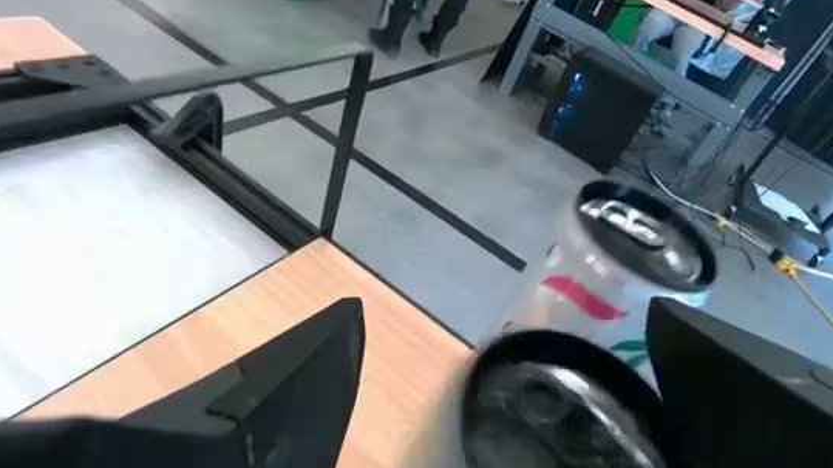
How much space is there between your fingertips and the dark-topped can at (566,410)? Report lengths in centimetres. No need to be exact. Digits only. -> 3
